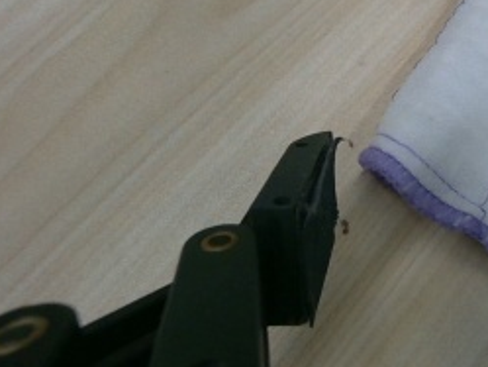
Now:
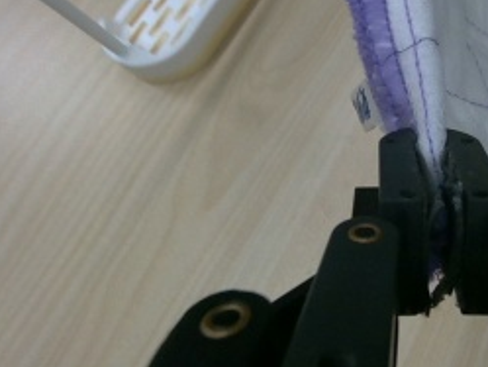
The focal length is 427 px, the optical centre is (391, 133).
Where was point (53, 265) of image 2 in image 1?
out of view
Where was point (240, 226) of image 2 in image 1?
[275, 53]
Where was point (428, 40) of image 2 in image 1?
moved
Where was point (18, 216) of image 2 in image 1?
out of view
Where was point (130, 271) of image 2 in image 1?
[72, 81]
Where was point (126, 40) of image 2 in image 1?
out of view
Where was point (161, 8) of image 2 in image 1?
out of view
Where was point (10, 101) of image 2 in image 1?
out of view
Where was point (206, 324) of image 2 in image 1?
on the gripper
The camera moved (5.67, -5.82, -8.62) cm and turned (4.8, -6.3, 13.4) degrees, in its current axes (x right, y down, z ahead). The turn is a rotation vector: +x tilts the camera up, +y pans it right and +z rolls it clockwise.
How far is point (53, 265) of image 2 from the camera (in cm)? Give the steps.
In image 1: out of view, so can't triangulate
Estimated depth ≈ 23.6 cm
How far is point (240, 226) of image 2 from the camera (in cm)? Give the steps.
In image 1: (275, 53)
Lens distortion: small
Corrected for the turn = (275, 53) rotated by (-4.8, 6.3, -13.4) degrees = (314, 113)
Shift in y = 113 − 226 = -113 px
Pixels from centre = 113 − 133 = -20 px
Depth = (focal length × move down − pixels from centre × move ahead) / shift = (427 × (-5.82) − (-20) × (-8.62)) / (-113) = (-2485.14 − 172.4) / (-113) = -2657.54 / (-113) = 23.5 cm
